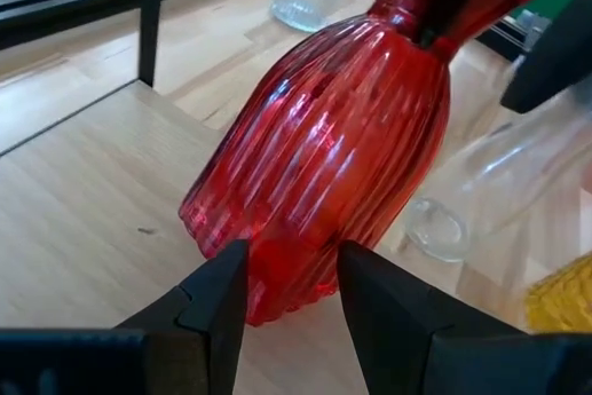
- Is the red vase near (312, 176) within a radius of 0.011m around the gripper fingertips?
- No
